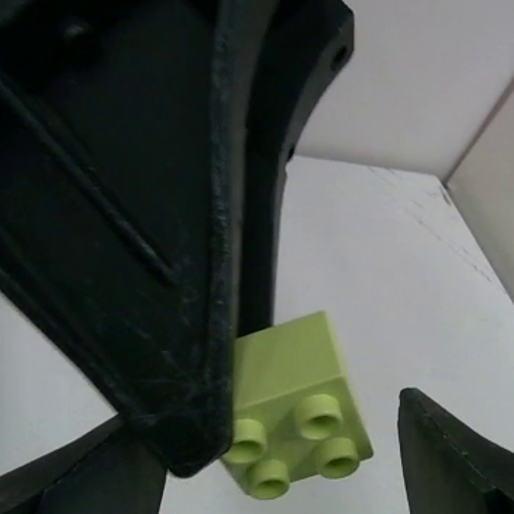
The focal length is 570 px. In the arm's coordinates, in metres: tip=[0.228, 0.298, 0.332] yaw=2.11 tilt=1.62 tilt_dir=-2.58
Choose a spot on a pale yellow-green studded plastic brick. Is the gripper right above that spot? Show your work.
Pale yellow-green studded plastic brick: at (299, 429)
Going straight down, the gripper lands at: (284, 405)
Gap right in the image ~ -0.004 m
Gap up in the image ~ -0.022 m
Image right, in the arm's axes = (cos(yaw), sin(yaw)) = (cos(2.11), sin(2.11)) = (-0.513, 0.858)
Image up, in the arm's axes = (-sin(yaw), cos(yaw)) = (-0.858, -0.513)
Move = gap right * image right + gap up * image up = -0.004 * (-0.513, 0.858) + (-0.022) * (-0.858, -0.513) = (0.021, 0.008) m
New position = tip + move = (0.228, 0.298) + (0.021, 0.008) = (0.249, 0.306) m
Distance to move = sqrt(0.021**2 + 0.008**2) = 0.022 m
Lined up (within 0.02 m)? 0.022 >= 0.02, so no
